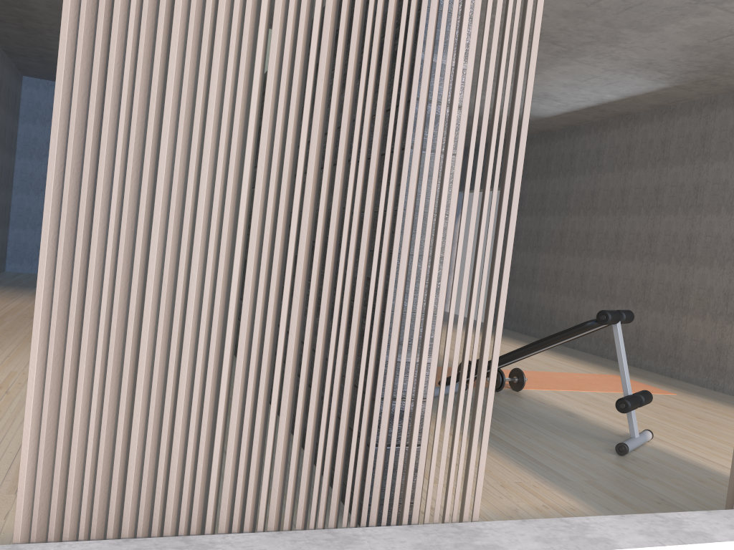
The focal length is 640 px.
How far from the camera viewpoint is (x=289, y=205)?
4.88 feet

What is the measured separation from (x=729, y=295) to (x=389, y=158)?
5.35m

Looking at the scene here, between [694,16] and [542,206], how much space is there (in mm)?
4263

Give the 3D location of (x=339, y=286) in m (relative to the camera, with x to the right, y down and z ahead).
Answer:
(-0.07, 0.03, 1.50)

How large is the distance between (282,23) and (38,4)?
5452 millimetres

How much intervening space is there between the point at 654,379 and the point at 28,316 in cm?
575

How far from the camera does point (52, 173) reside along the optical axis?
1276 mm

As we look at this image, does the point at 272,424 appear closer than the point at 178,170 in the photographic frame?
No

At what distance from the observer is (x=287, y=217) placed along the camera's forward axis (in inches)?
58.4

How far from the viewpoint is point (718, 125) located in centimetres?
604

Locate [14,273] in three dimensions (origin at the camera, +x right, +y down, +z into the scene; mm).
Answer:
(-4900, -15, 8842)

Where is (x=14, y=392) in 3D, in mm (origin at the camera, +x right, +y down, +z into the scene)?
(-1795, 597, 3238)

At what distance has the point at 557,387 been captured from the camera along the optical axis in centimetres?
505

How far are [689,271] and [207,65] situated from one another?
19.6 ft

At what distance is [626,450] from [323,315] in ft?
8.18

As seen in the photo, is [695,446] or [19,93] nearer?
[695,446]

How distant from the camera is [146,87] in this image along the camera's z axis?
4.41ft

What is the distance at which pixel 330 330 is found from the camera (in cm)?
266

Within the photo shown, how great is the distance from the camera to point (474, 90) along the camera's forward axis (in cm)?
692

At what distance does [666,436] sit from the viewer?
3.89 meters

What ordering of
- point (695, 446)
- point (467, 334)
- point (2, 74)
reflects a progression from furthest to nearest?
point (2, 74) > point (695, 446) > point (467, 334)

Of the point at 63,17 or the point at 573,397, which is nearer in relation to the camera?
the point at 63,17

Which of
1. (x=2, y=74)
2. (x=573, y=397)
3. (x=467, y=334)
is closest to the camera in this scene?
(x=467, y=334)
